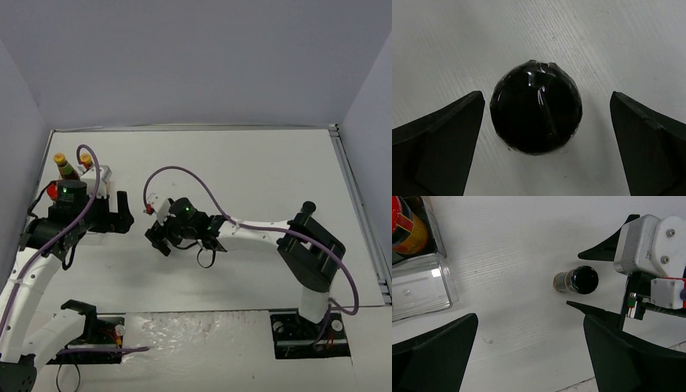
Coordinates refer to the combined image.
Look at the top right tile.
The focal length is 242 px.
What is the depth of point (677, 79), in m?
0.205
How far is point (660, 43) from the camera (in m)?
0.209
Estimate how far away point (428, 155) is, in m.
0.085
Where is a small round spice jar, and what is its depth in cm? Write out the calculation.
Location: (535, 106)
Endpoints: (504, 76), (568, 140)
Size in the image = √((568 - 504)² + (140 - 76)²) = 91 px
Real size ≈ 3.9 cm
Depth = focal length · real size / size in the image = 242 · 3.9 / 91 = 10.4 cm
